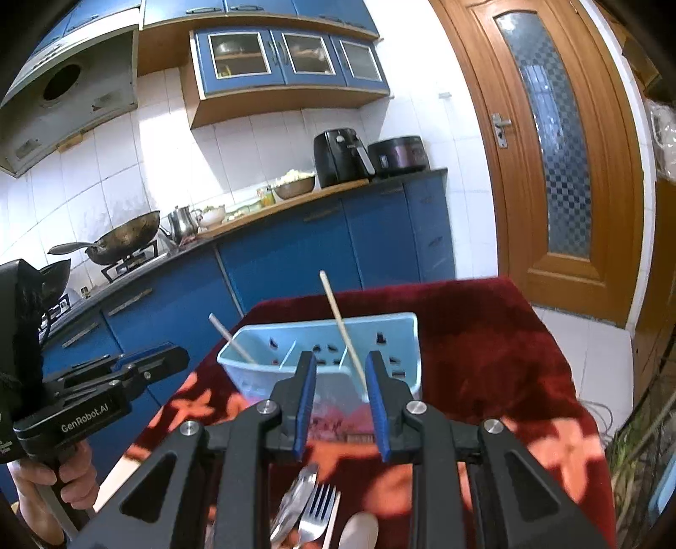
[INFO] shallower of the spot at pixel (511, 250) and the spot at pixel (159, 466): the spot at pixel (159, 466)
[INFO] Euclidean distance the spot at pixel (336, 476) to the spot at pixel (554, 295): 143.0 centimeters
[INFO] distant one of the spot at pixel (392, 400), the spot at pixel (554, 295): the spot at pixel (554, 295)
[INFO] depth at the spot at pixel (166, 241): 94.1 centimeters
[INFO] the spot at pixel (336, 476)-the spot at pixel (445, 321) closer to camera: the spot at pixel (336, 476)
